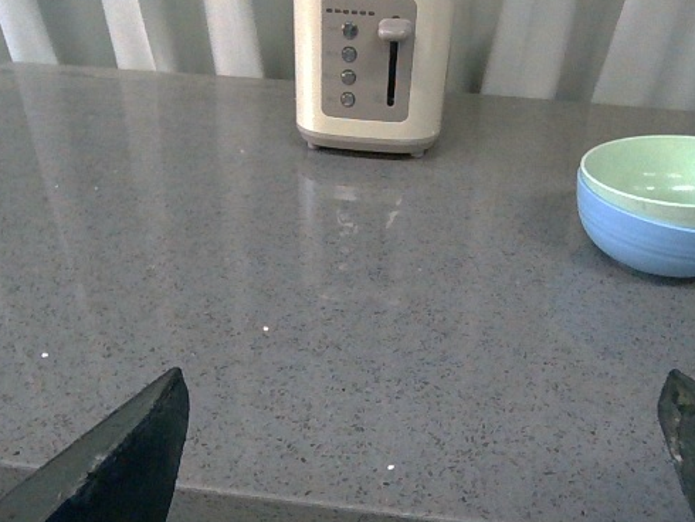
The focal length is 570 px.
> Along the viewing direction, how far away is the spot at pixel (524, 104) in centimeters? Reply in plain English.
Along the camera's viewing axis, the spot at pixel (524, 104) is 77.0 centimetres out.
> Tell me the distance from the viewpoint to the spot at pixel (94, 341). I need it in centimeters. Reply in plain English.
The spot at pixel (94, 341) appears at a camera distance of 33.2 centimetres.
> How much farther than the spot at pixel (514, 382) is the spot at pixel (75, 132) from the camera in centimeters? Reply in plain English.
The range offset of the spot at pixel (75, 132) beyond the spot at pixel (514, 382) is 33.1 centimetres.
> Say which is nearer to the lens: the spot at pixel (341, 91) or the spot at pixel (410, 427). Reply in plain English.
In this photo, of the spot at pixel (341, 91) and the spot at pixel (410, 427), the one closer to the camera is the spot at pixel (410, 427).
